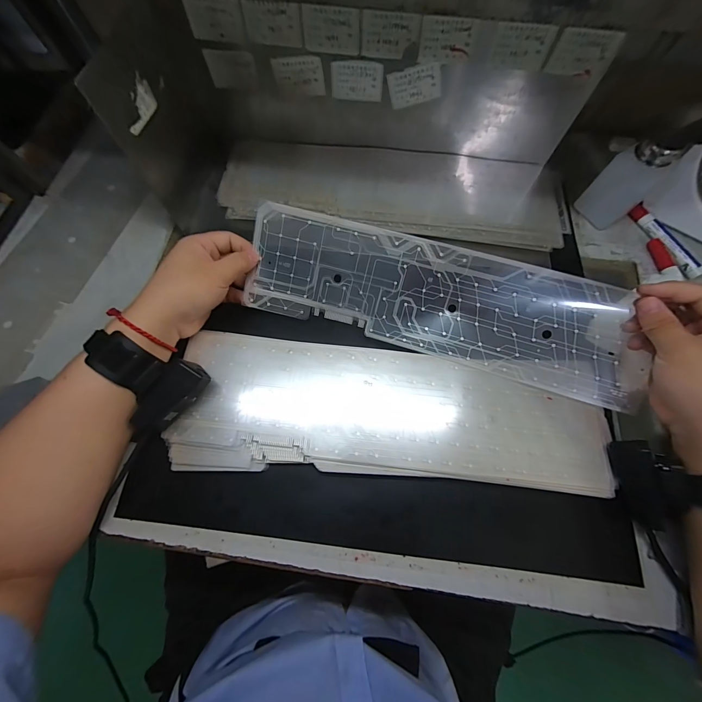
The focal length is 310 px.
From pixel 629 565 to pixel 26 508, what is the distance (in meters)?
0.504

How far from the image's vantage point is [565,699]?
1.780 feet

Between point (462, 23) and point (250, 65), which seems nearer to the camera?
point (462, 23)

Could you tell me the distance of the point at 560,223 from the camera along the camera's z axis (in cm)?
39.8

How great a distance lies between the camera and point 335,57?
350 millimetres

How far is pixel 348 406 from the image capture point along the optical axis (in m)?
0.304

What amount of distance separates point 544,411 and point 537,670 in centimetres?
62.5

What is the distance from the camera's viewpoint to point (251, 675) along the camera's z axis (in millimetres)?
291

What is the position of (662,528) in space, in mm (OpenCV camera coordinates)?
(279, 159, 277)

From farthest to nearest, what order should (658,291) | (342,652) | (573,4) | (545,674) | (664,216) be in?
(545,674), (664,216), (342,652), (658,291), (573,4)

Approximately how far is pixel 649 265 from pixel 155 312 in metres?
0.576

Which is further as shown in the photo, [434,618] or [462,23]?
[434,618]

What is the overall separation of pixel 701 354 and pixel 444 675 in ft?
1.541

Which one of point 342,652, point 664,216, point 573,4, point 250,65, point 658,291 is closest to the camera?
point 573,4

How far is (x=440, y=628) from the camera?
42.4 cm

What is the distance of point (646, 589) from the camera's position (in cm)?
27.4

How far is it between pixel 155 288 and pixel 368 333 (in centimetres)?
21.2

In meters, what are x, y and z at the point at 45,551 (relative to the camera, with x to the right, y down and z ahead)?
(-0.235, 0.154, 0.238)

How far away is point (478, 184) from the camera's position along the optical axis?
0.417m

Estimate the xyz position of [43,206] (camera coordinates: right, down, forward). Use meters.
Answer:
(-0.426, -0.201, 0.429)

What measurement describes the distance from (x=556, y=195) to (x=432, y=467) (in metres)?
0.398

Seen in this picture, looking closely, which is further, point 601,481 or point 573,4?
point 601,481

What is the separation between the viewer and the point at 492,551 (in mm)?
278
